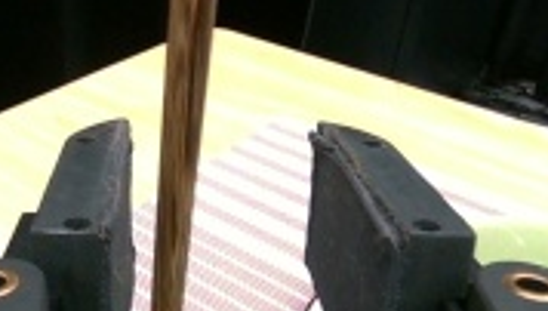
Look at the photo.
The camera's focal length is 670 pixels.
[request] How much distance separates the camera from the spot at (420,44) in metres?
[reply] approximately 1.628 meters
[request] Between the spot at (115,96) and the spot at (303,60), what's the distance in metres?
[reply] approximately 0.181 meters
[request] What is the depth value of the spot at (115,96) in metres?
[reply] approximately 0.509 meters
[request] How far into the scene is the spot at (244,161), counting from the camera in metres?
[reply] approximately 0.447 meters
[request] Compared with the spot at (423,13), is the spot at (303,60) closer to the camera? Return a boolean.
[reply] true
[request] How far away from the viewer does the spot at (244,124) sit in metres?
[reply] approximately 0.490 meters
